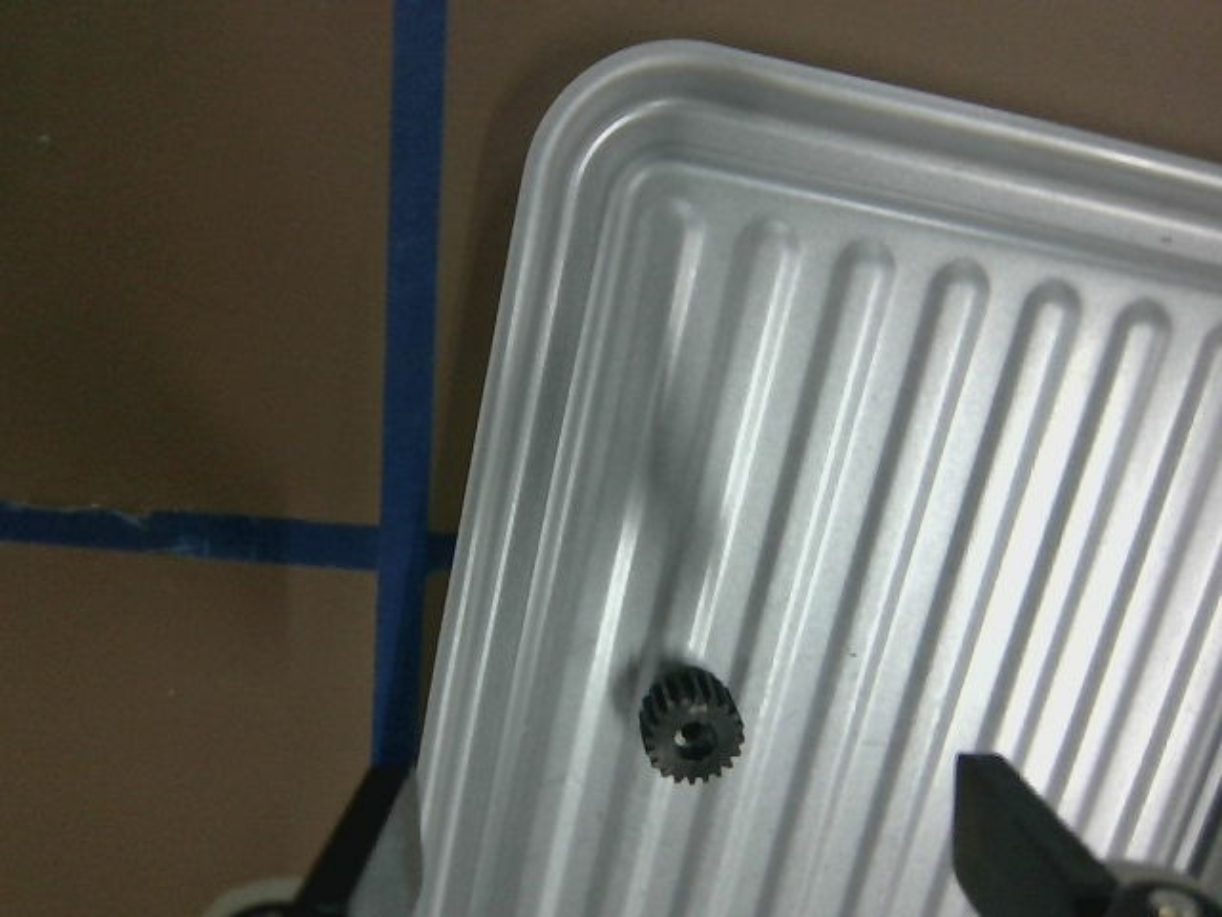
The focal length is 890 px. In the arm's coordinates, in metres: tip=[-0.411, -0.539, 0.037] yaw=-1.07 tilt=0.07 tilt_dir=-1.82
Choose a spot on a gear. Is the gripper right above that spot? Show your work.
Gear: at (690, 715)
Where the gripper would land: (666, 720)
Gap right in the picture ≈ 0.005 m
Gap up in the picture ≈ 0.002 m
Picture right, in the arm's axes = (cos(yaw), sin(yaw)) = (cos(-1.07), sin(-1.07)) = (0.480, -0.877)
Picture up, in the arm's axes = (-sin(yaw), cos(yaw)) = (0.877, 0.480)
Move = gap right × picture right + gap up × picture up = 0.005 × (0.480, -0.877) + 0.002 × (0.877, 0.480) = (0.004, -0.003) m
Goal = tip + move = (-0.411, -0.539) + (0.004, -0.003) = (-0.407, -0.542) m
Distance to move = √(0.004² + (-0.003)²) = 0.005 m
Lined up (within 0.02 m)? 0.005 < 0.02, so yes
